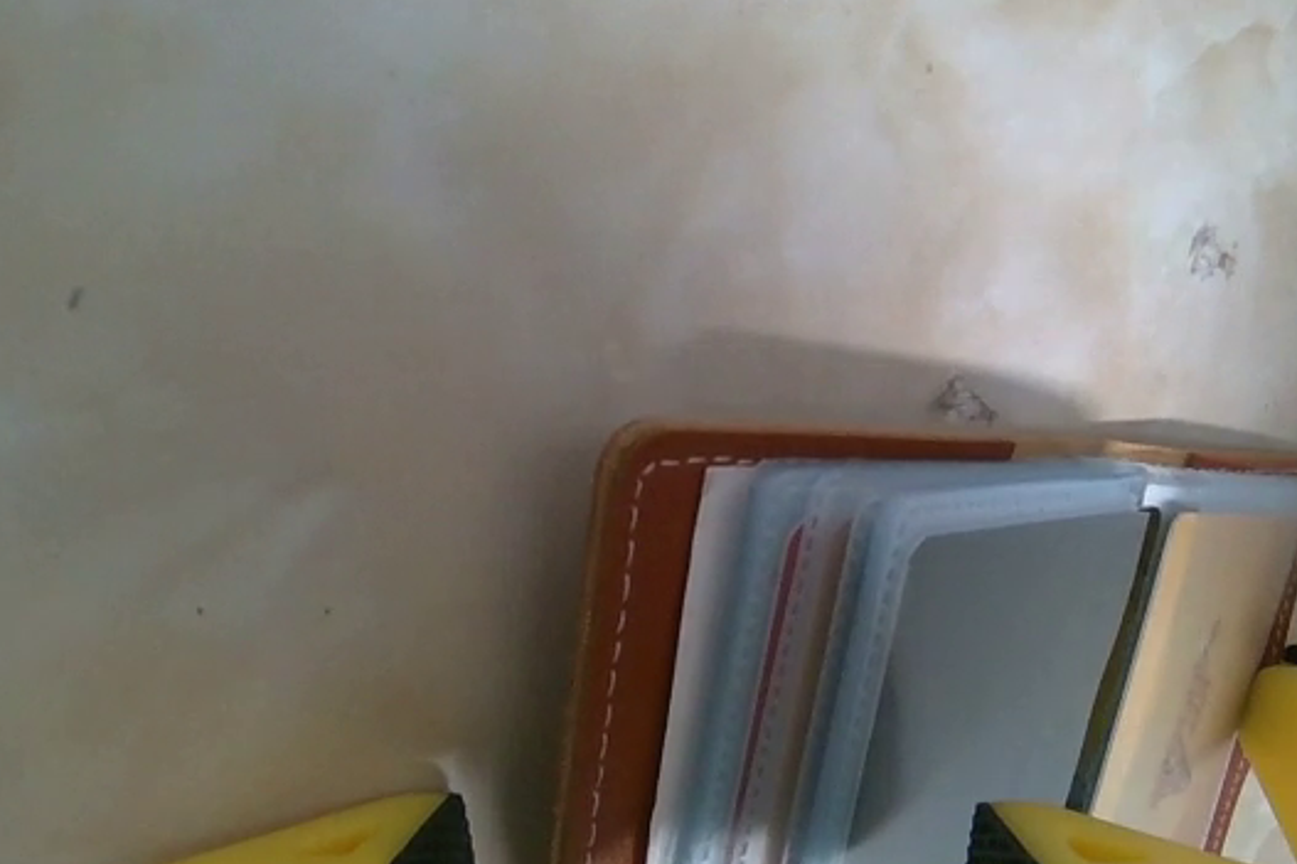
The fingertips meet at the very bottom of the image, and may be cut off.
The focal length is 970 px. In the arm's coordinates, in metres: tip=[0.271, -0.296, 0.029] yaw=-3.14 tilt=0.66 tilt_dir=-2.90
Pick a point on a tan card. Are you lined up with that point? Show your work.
Tan card: pixel (1197, 658)
Spot straight below the gripper: (719, 842)
Offset right in the image ≈ 0.095 m
Offset up in the image ≈ -0.010 m, after correcting for the viewing angle (in raw pixels, the point is above the landing spot)
Image right, in the arm's axes = (cos(yaw), sin(yaw)) = (cos(-3.14), sin(-3.14)) = (-1.000, -0.002)
Image up, in the arm's axes = (-sin(yaw), cos(yaw)) = (0.002, -1.000)
Move = offset right × image right + offset up × image up = 0.095 × (-1.000, -0.002) + (-0.010) × (0.002, -1.000) = (-0.095, 0.010) m
Goal = tip + move = (0.271, -0.296) + (-0.095, 0.010) = (0.176, -0.286) m
Distance to move = √((-0.095)² + 0.010²) = 0.096 m
Lined up (within 0.02 m)? 0.096 ≥ 0.02, so no
